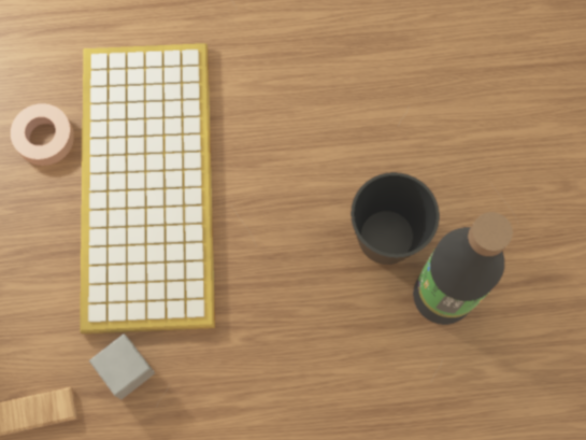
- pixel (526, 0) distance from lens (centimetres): 101
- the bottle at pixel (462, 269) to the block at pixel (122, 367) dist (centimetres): 33
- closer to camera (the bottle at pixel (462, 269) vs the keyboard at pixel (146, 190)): bottle
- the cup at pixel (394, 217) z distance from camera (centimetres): 94
